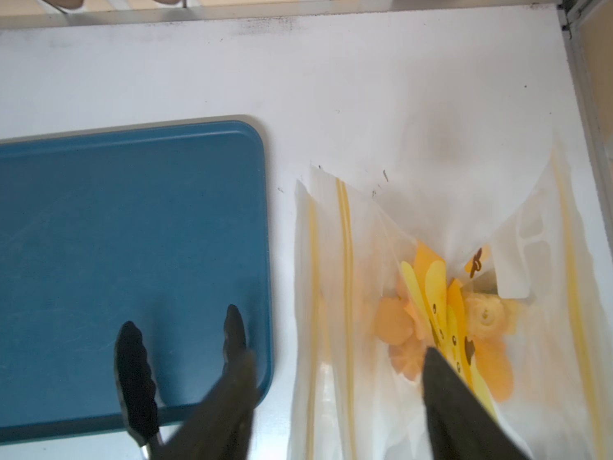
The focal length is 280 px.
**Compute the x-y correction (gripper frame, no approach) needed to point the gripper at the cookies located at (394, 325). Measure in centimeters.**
right 5.5, down 12.1

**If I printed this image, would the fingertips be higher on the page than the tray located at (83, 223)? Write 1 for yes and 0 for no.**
0

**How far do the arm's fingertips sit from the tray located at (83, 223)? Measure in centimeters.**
33.2

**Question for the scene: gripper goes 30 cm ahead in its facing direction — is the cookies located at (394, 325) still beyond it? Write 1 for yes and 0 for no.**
0

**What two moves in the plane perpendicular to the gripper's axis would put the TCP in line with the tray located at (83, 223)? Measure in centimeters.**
left 26.7, down 5.5

